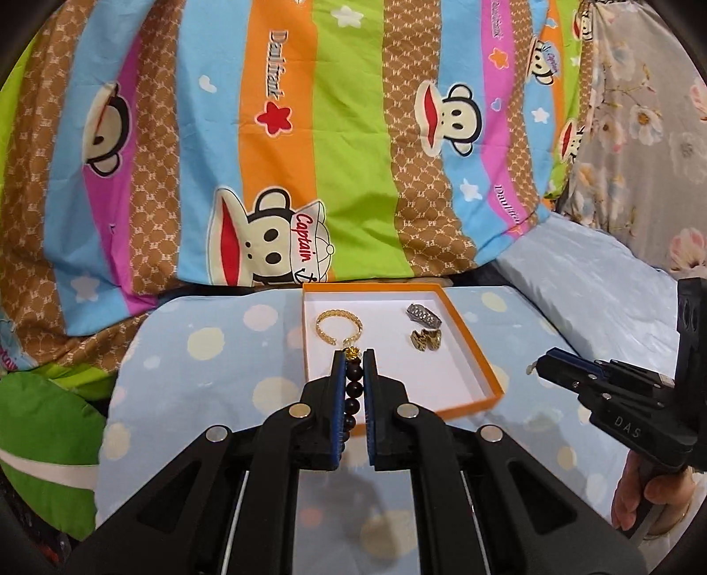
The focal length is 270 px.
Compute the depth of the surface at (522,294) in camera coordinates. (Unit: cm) Looks like 46.3 cm.
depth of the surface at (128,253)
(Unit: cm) It's about 35.7 cm away.
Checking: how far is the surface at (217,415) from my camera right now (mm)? Approximately 227 mm.
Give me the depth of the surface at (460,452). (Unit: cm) Maybe 6.3 cm.
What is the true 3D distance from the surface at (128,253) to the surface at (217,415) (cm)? Estimated: 34.7 cm.
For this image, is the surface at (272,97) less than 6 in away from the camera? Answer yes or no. no
